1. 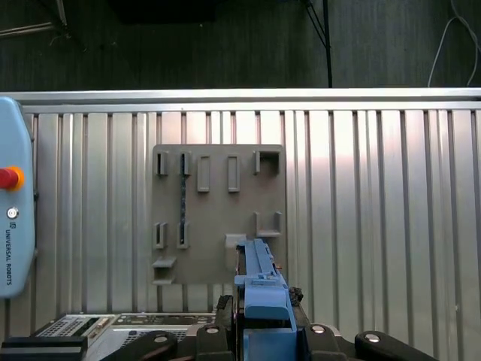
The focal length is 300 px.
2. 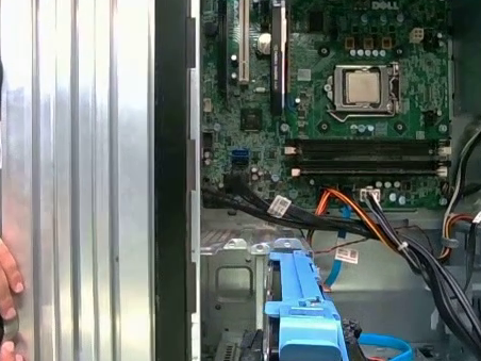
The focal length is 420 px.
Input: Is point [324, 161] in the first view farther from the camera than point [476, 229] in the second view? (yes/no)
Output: Yes
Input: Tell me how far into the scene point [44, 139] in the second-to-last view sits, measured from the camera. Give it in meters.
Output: 0.469 metres
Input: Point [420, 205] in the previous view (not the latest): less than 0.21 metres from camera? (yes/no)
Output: No
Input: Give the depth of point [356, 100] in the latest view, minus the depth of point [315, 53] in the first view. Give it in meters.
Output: -0.902 metres
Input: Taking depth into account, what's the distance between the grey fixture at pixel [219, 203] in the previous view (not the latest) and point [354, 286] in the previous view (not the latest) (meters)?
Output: 0.252 metres
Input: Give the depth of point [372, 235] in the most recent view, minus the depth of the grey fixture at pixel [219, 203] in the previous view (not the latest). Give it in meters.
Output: -0.103 metres
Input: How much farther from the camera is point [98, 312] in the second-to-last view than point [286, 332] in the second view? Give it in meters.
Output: 0.341 metres
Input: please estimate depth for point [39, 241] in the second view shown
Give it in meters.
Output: 0.447 metres
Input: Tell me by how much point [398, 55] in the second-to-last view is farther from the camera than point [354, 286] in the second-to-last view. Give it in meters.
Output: 0.859 metres
